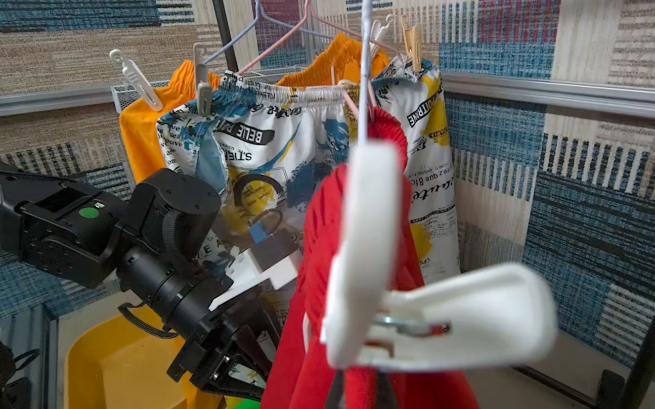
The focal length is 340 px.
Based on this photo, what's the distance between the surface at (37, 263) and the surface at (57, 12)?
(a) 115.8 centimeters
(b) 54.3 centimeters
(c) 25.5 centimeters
(b) 54.3 centimeters
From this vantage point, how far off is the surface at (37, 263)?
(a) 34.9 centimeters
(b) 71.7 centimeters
(a) 34.9 centimeters
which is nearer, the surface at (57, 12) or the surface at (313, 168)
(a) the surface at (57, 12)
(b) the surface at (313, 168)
(b) the surface at (313, 168)
